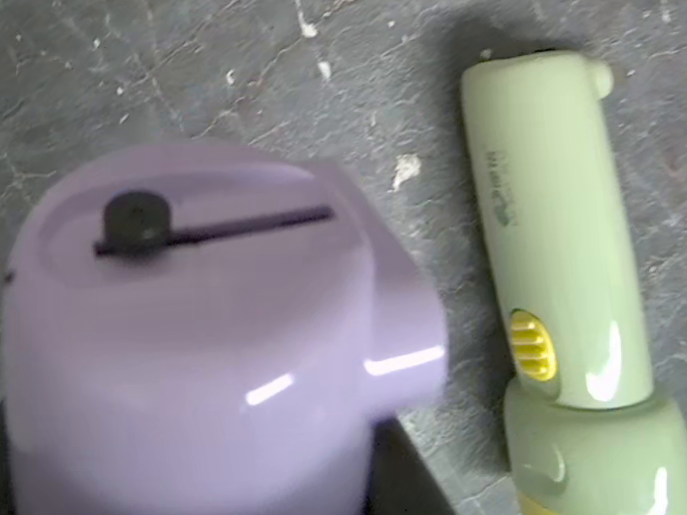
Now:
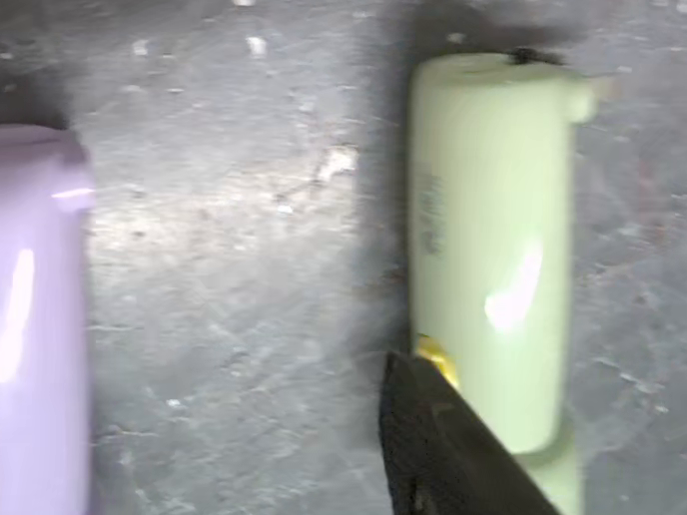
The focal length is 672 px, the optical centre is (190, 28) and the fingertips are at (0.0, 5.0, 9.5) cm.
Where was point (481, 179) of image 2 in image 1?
[537, 142]
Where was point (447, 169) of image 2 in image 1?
[505, 140]
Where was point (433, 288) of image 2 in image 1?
[515, 258]
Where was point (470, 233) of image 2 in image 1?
[538, 195]
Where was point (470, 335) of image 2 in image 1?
[558, 298]
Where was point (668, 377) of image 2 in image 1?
out of view
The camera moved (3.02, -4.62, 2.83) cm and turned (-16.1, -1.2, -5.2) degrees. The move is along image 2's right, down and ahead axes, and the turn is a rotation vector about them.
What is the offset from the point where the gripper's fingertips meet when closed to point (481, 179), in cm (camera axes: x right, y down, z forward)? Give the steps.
Same point in image 1: (537, 142)
Lens distortion: small
Corrected for the turn = (537, 142) rotated by (16.1, 1.2, 5.2) degrees = (547, -16)
Disparity in y = -16 − 179 = -195 px
Pixels from centre = -16 − 28 = -44 px
Depth = (focal length × move down − pixels from centre × move ahead) / disparity = (672 × (-4.62) − (-44) × 2.83) / (-195) = (-3104.64 − (-124.52)) / (-195) = -2980.12 / (-195) = 15.3 cm
Right of the camera ≈ 6.6 cm
Down from the camera ≈ 3.2 cm
From the fingertips = (right, down, depth) − fingertips = (6.6, 3.2, 15.3) − (0.0, 5.0, 9.5) = (6.6, -1.8, 5.8) cm
Between the fingers? no
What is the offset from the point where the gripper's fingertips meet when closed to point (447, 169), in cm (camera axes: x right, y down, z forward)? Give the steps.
Same point in image 1: (505, 140)
Lens distortion: small
Corrected for the turn = (505, 140) rotated by (16.1, 1.2, 5.2) degrees = (515, -21)
Disparity in y = -21 − 169 = -190 px
Pixels from centre = -21 − 28 = -49 px
Depth = (focal length × move down − pixels from centre × move ahead) / disparity = (672 × (-4.62) − (-49) × 2.83) / (-190) = (-3104.64 − (-138.67)) / (-190) = -2965.97 / (-190) = 15.6 cm
Right of the camera ≈ 6.0 cm
Down from the camera ≈ 3.1 cm
From the fingertips = (right, down, depth) − fingertips = (6.0, 3.1, 15.6) − (0.0, 5.0, 9.5) = (6.0, -1.9, 6.1) cm
Between the fingers? no
